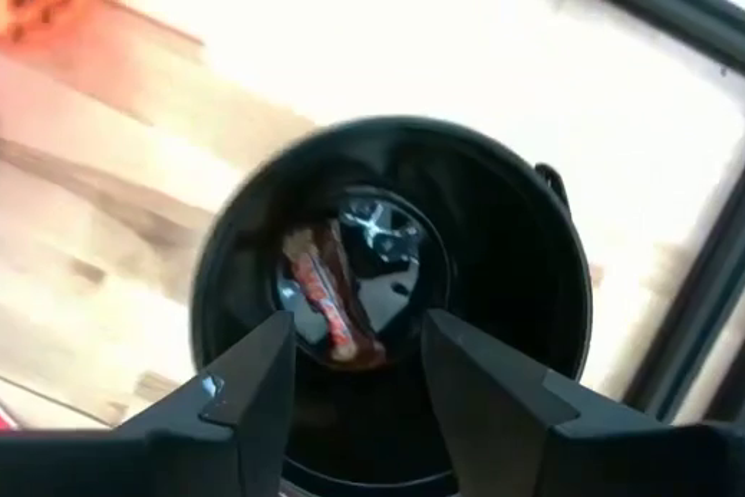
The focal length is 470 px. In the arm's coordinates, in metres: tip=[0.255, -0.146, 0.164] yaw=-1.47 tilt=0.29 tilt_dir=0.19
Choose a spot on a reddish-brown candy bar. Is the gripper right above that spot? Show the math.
Reddish-brown candy bar: pixel (332, 299)
Spot straight below the gripper: (353, 271)
Gap right in the image ~ -0.013 m
Gap up in the image ~ -0.015 m
Image right, in the arm's axes = (cos(yaw), sin(yaw)) = (cos(-1.47), sin(-1.47)) = (0.101, -0.995)
Image up, in the arm's axes = (-sin(yaw), cos(yaw)) = (0.995, 0.101)
Move = gap right * image right + gap up * image up = -0.013 * (0.101, -0.995) + (-0.015) * (0.995, 0.101) = (-0.016, 0.011) m
New position = tip + move = (0.255, -0.146) + (-0.016, 0.011) = (0.239, -0.135) m
Length of the move = sqrt((-0.016)**2 + 0.011**2) = 0.019 m
Lined up (within 0.02 m)? 0.019 < 0.02, so yes
